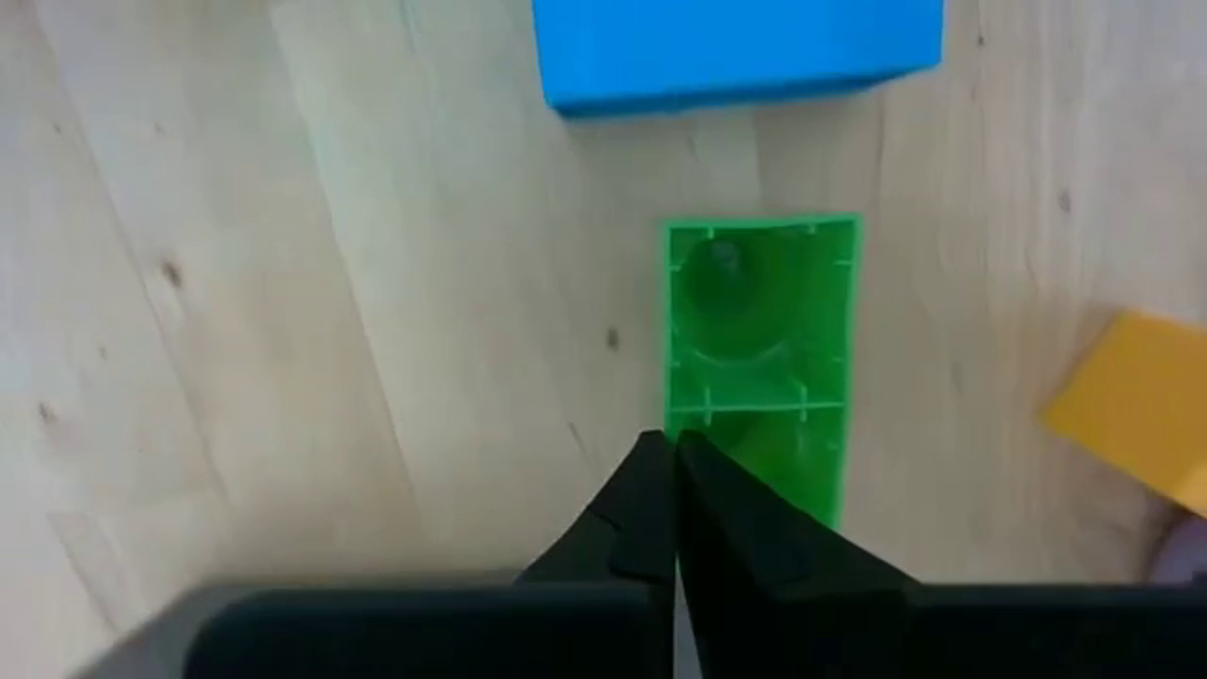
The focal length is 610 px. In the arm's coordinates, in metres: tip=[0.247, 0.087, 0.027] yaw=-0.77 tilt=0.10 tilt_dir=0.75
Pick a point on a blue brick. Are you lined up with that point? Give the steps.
Blue brick: pixel (736, 48)
Spot straight below the gripper: (651, 390)
Offset right in the image: about 0.011 m
Offset up in the image: about 0.066 m
Image right, in the arm's axes = (cos(yaw), sin(yaw)) = (cos(-0.77), sin(-0.77)) = (0.718, -0.696)
Image up, in the arm's axes = (-sin(yaw), cos(yaw)) = (0.696, 0.718)
Move = offset right * image right + offset up * image up = 0.011 * (0.718, -0.696) + 0.066 * (0.696, 0.718) = (0.054, 0.040) m
Target = tip + move = (0.247, 0.087) + (0.054, 0.040) = (0.301, 0.127) m
Distance to move = sqrt(0.054^2 + 0.040^2) = 0.067 m
Lined up (within 0.02 m)? 0.067 >= 0.02, so no
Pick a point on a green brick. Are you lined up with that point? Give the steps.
Green brick: pixel (764, 340)
Spot straight below the gripper: (651, 390)
Offset right in the image: about 0.019 m
Offset up in the image: about 0.017 m
Image right, in the arm's axes = (cos(yaw), sin(yaw)) = (cos(-0.77), sin(-0.77)) = (0.718, -0.696)
Image up, in the arm's axes = (-sin(yaw), cos(yaw)) = (0.696, 0.718)
Move = offset right * image right + offset up * image up = 0.019 * (0.718, -0.696) + 0.017 * (0.696, 0.718) = (0.025, -0.001) m
Target = tip + move = (0.247, 0.087) + (0.025, -0.001) = (0.272, 0.086) m
Distance to move = sqrt(0.025^2 + (-0.001)^2) = 0.025 m
Lined up (within 0.02 m)? 0.025 >= 0.02, so no
